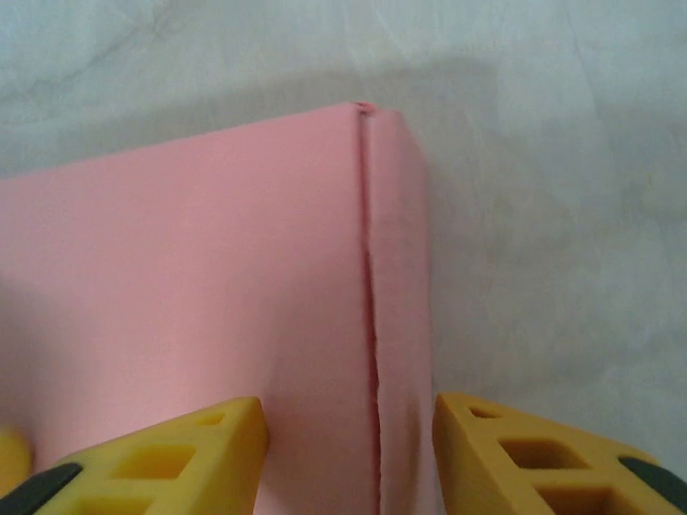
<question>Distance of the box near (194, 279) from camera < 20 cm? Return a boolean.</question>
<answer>true</answer>
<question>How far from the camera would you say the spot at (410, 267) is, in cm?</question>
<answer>9.6 cm</answer>
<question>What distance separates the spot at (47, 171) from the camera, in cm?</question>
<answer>12.5 cm</answer>
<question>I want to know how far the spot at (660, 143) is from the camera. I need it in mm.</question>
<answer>99 mm</answer>
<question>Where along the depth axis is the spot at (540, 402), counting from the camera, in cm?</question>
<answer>10.7 cm</answer>
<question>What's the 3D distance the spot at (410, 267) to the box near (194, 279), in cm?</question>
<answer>5.2 cm</answer>
